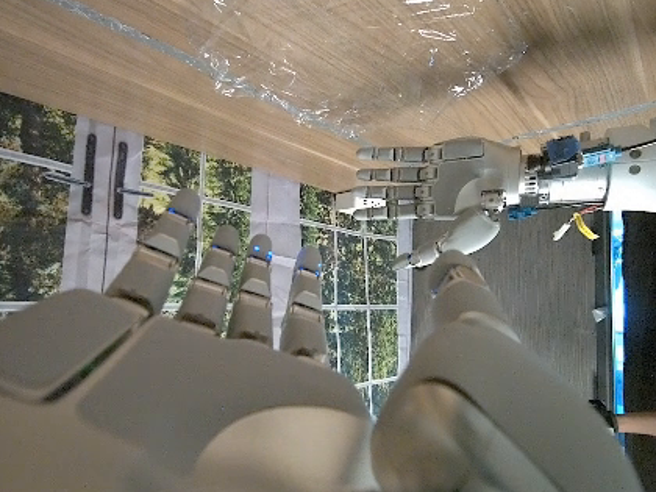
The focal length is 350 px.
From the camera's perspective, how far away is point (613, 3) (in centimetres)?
32.8

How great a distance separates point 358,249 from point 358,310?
161 millimetres

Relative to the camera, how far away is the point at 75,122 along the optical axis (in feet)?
1.753

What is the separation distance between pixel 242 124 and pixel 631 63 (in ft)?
1.615

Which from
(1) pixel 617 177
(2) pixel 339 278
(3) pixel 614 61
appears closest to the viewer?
(1) pixel 617 177

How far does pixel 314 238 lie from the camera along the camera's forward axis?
89.1 cm

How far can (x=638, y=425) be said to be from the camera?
1.357 m

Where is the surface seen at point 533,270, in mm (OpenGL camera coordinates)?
(1027, -120, -1816)

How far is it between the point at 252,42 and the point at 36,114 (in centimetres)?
37.9

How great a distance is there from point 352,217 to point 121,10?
740 millimetres

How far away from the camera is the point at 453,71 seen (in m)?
0.421

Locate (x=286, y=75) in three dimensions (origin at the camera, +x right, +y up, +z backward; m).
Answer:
(-0.052, 0.191, -0.428)

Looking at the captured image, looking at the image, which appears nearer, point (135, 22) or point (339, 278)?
point (135, 22)

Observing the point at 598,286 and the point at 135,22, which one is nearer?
the point at 135,22

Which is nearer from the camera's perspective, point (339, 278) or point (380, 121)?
point (380, 121)

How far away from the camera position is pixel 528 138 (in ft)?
1.959

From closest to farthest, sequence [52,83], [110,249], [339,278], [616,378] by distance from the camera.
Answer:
[52,83] < [110,249] < [339,278] < [616,378]

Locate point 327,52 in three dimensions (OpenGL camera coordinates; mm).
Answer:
(-2, 195, -388)

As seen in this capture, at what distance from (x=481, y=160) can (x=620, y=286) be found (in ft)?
5.205

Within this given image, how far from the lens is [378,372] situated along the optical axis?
1.007m

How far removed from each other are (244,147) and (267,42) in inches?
11.82

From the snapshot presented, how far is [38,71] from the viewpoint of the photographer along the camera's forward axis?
16.62 inches

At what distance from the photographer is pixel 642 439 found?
1.393 meters
